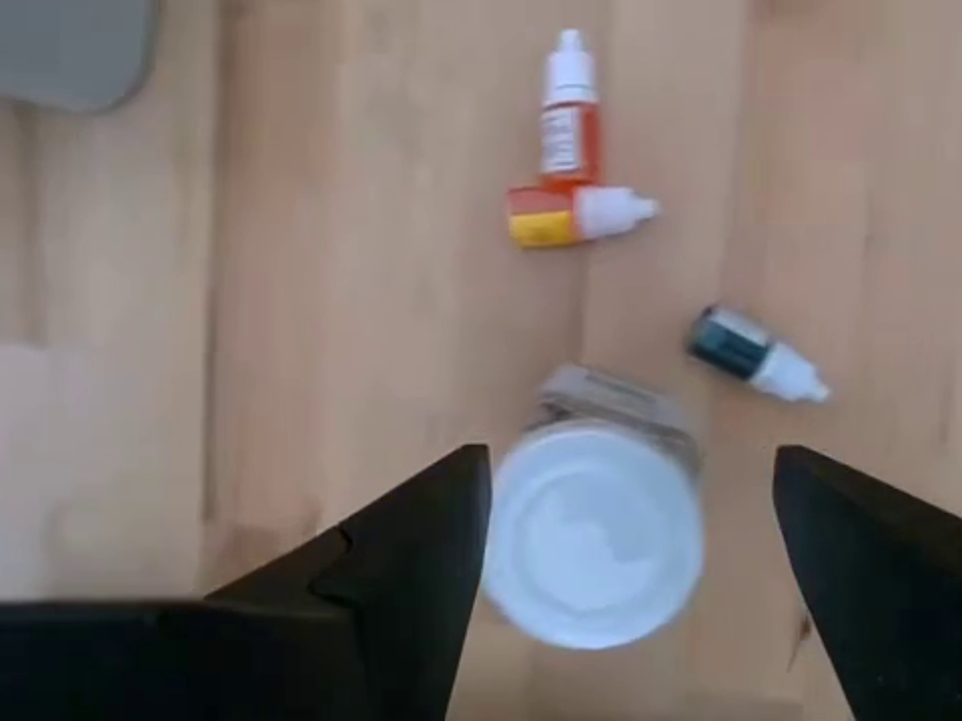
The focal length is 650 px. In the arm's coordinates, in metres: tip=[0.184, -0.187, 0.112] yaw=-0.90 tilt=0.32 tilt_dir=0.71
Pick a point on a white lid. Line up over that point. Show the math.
White lid: pixel (594, 531)
Where the gripper would land: (631, 460)
Error right in the picture ~ -0.008 m
Error up in the picture ~ -0.014 m
Picture right, in the arm's axes = (cos(yaw), sin(yaw)) = (cos(-0.90), sin(-0.90)) = (0.622, -0.783)
Picture up, in the arm's axes = (-sin(yaw), cos(yaw)) = (0.783, 0.622)
Move = error right * picture right + error up * picture up = -0.008 * (0.622, -0.783) + (-0.014) * (0.783, 0.622) = (-0.016, -0.002) m
Goal = tip + move = (0.184, -0.187) + (-0.016, -0.002) = (0.168, -0.189) m
Distance to move = sqrt((-0.016)**2 + (-0.002)**2) = 0.016 m
Lined up to begin with (within 0.02 m)? 0.016 < 0.02, so yes
